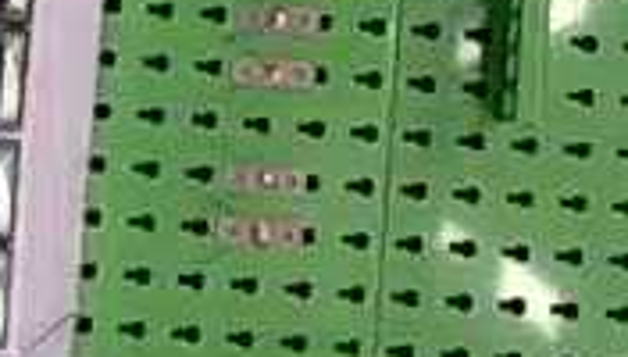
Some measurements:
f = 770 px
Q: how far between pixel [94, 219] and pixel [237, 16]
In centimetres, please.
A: About 23.5 centimeters apart.
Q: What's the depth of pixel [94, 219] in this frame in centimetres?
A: Estimated at 73.6 centimeters.
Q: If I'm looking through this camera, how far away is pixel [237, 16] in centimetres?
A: Estimated at 70.9 centimeters.
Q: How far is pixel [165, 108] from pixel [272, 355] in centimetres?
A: Roughly 24.8 centimeters.
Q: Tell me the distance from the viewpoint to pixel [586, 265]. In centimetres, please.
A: Roughly 72.5 centimeters.
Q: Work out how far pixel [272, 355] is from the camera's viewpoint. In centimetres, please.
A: That's 73.1 centimeters.
